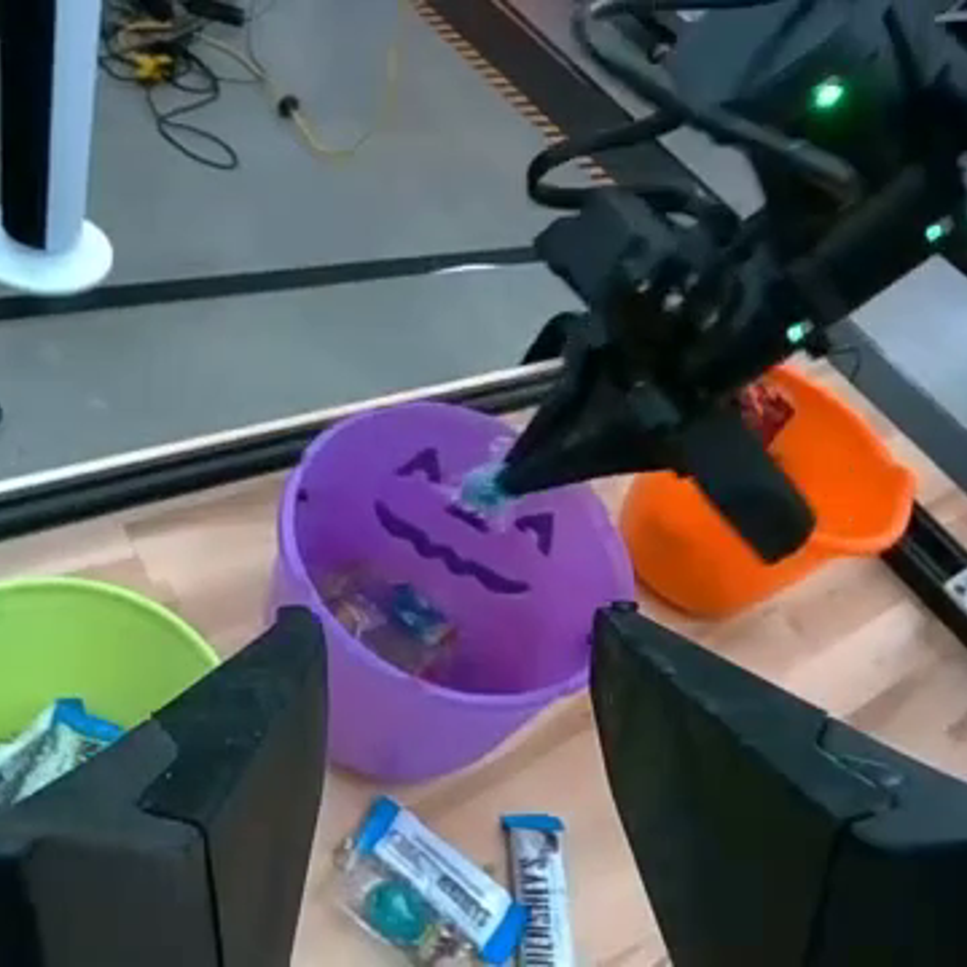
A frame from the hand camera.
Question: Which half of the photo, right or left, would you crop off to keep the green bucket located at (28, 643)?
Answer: Right

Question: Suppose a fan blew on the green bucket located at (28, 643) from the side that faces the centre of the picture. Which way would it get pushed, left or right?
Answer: Left

